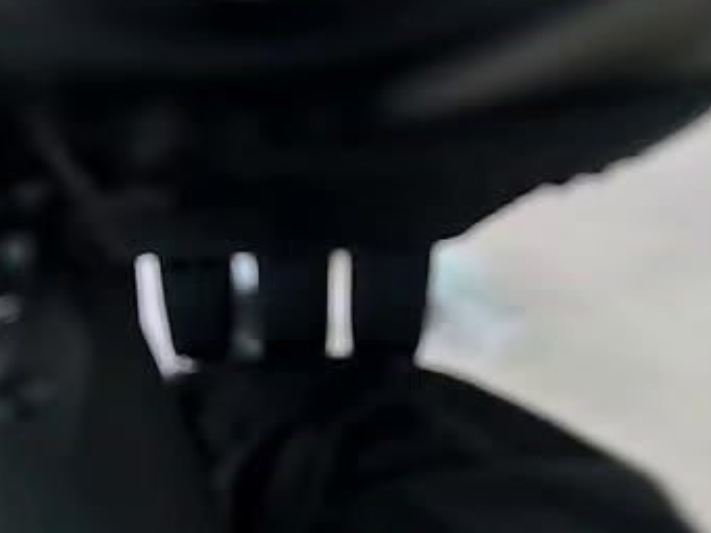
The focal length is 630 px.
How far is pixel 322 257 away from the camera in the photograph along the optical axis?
108 millimetres

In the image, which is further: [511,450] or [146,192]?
[511,450]

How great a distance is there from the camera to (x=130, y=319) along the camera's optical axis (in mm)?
60

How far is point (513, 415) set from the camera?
11.1cm

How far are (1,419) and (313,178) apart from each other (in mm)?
36

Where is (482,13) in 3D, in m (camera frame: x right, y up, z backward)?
(0.009, 0.018, -0.052)

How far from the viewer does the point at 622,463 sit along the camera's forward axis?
107 mm

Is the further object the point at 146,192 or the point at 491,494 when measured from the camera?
the point at 491,494

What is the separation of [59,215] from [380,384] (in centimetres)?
6.6

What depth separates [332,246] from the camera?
7.1cm

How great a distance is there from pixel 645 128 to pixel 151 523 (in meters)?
0.063

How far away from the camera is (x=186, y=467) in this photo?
0.212ft

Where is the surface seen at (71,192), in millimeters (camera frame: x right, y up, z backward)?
(-25, 7, -55)

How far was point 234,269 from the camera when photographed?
113 millimetres

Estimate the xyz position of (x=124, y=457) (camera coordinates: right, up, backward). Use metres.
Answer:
(-0.022, -0.018, -0.057)

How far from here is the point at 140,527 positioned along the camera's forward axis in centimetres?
5.9

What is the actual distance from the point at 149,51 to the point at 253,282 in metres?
0.064

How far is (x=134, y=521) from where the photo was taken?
5.8 cm

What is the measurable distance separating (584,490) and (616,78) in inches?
2.60

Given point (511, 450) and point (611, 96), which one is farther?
point (511, 450)
